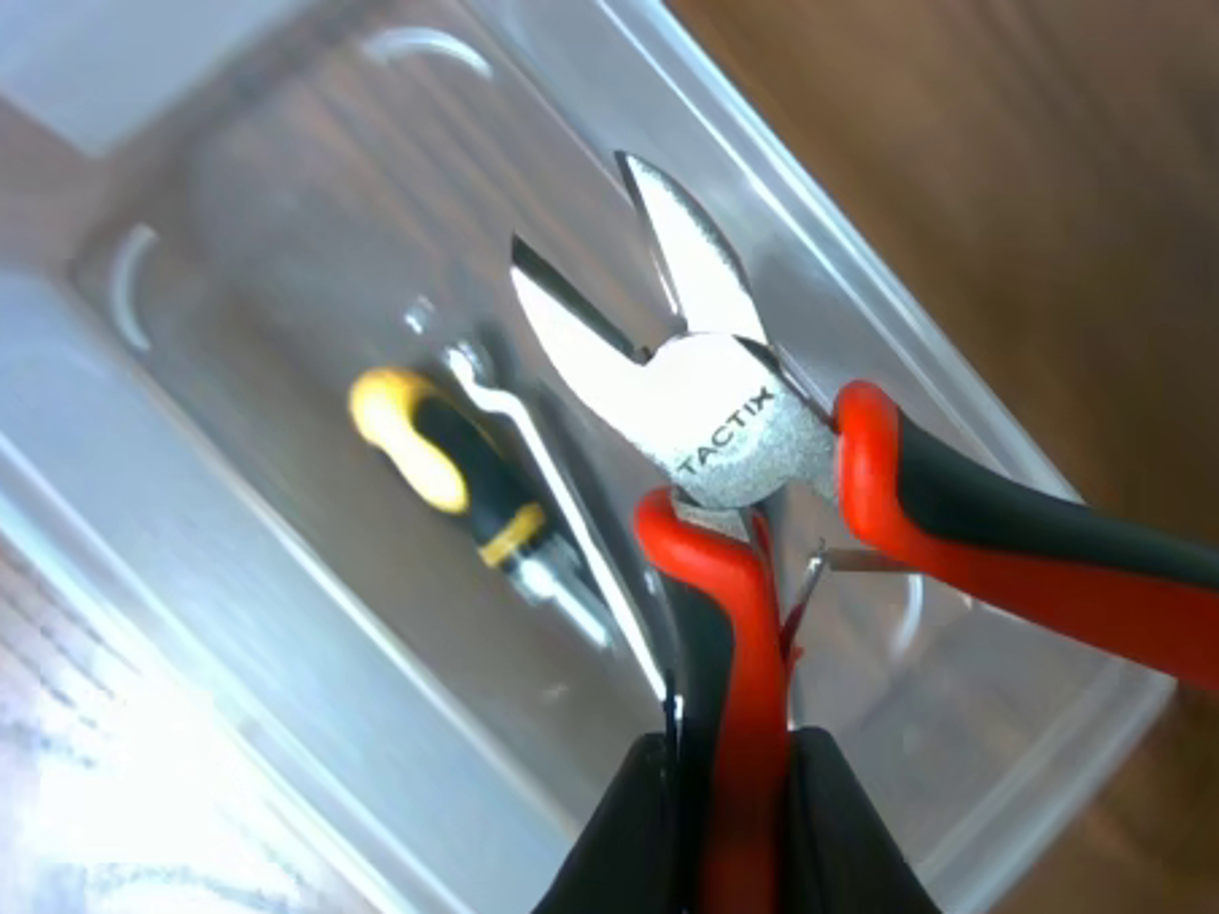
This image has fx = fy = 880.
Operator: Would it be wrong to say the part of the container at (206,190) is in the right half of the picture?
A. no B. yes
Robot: B
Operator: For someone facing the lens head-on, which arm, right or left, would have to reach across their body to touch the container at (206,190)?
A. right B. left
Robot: B
